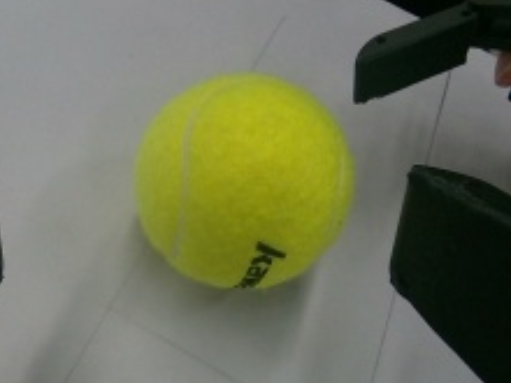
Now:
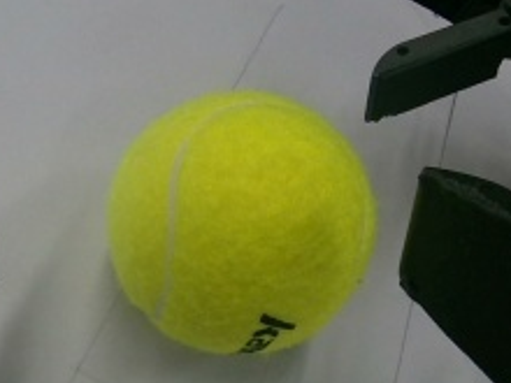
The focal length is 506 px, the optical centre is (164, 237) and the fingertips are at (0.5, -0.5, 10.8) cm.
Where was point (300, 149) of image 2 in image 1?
[285, 112]
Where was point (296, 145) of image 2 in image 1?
[282, 108]
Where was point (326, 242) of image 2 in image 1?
[306, 182]
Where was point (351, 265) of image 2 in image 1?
[330, 204]
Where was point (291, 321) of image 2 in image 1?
[282, 247]
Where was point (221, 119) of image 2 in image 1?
[224, 91]
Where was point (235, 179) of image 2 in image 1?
[234, 134]
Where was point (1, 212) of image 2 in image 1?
[44, 184]
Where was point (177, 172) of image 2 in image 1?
[189, 131]
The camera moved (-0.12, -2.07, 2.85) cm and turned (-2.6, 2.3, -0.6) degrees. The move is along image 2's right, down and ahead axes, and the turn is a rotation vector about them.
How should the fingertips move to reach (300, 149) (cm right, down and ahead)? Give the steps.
In image 1: (285, 112)
Lens distortion: small
Without the rotation = (285, 112) rotated by (2.6, -2.3, 0.6) degrees = (266, 90)
Parallax in y = 90 - 149 = -59 px
Pixels from centre = 90 - 237 = -147 px
Depth = (focal length × move down - pixels from centre × move ahead) / parallax = (506 × (-2.07) - (-147) × 2.85) / (-59) = (-1047.42 - (-418.95)) / (-59) = -628.47 / (-59) = 10.7 cm
Right of the camera = (x - centre x) × depth / focal length = (300 - 164) × 10.7 / 506 = 2.9 cm
Down from the camera = (y - centre y) × depth / focal length = (149 - 237) × 10.7 / 506 = -1.9 cm
From the fingertips = (right, down, depth) - fingertips = (2.9, -1.9, 10.7) - (0.5, -0.5, 10.8) = (2.4, -1.4, -0.1) cm
Between the fingers? maybe
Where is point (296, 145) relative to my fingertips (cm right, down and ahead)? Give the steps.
In image 1: (282, 108)
Lens distortion: small
Without the rotation = (282, 108) rotated by (2.6, -2.3, 0.6) degrees = (264, 86)
Parallax in y = 86 - 145 = -59 px
Pixels from centre = 86 - 237 = -151 px
Depth = (focal length × move down - pixels from centre × move ahead) / parallax = (506 × (-2.07) - (-151) × 2.85) / (-59) = (-1047.42 - (-430.35)) / (-59) = -617.07 / (-59) = 10.5 cm
Right of the camera = (x - centre x) × depth / focal length = (296 - 164) × 10.5 / 506 = 2.7 cm
Down from the camera = (y - centre y) × depth / focal length = (145 - 237) × 10.5 / 506 = -1.9 cm
From the fingertips = (right, down, depth) - fingertips = (2.7, -1.9, 10.5) - (0.5, -0.5, 10.8) = (2.2, -1.4, -0.3) cm
Between the fingers? maybe
